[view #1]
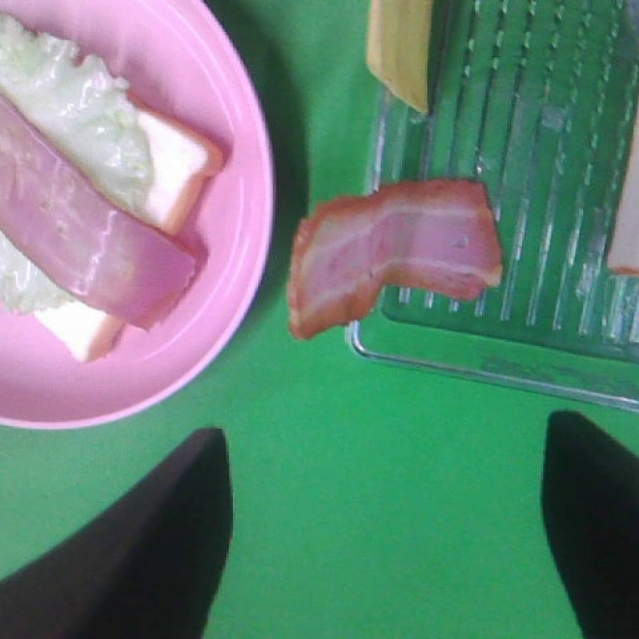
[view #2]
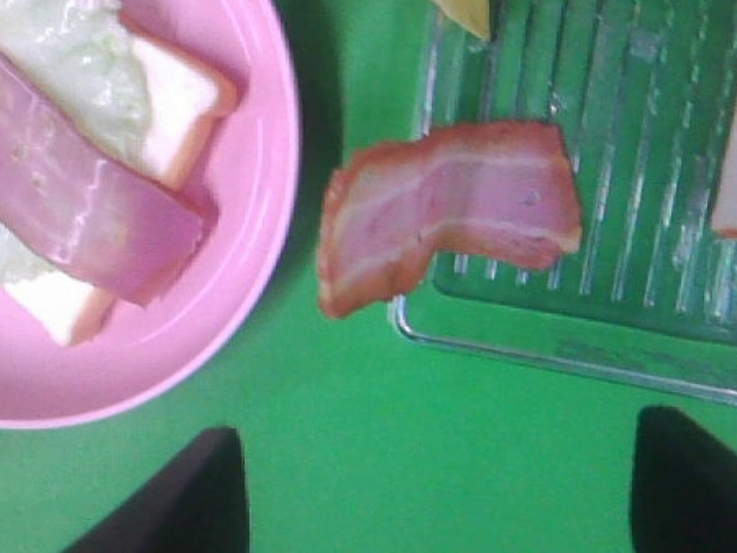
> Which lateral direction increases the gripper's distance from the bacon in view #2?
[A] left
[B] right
[B] right
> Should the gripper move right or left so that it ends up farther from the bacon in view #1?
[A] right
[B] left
[A] right
